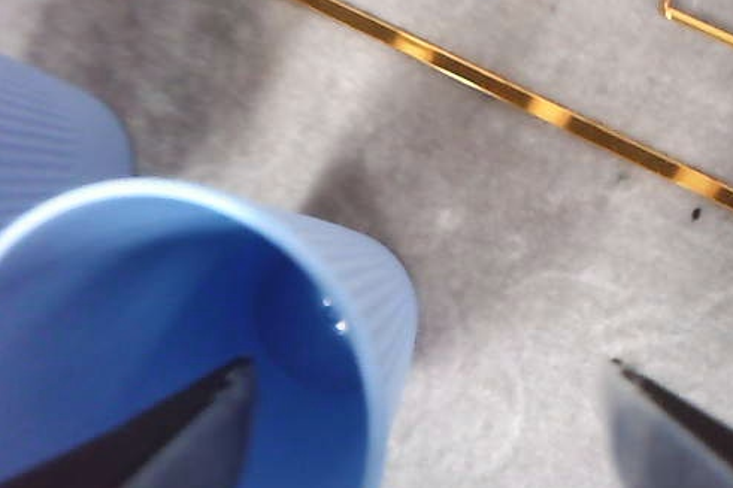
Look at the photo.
the blue cup at <124, 287> lateral position vs fingertips ... 7.0 cm to the left
the blue cup at <124, 287> depth value ... 15.0 cm
vertical error from the gripper axis to the blue cup at <124, 287>, wrist view ... 0.9 cm up
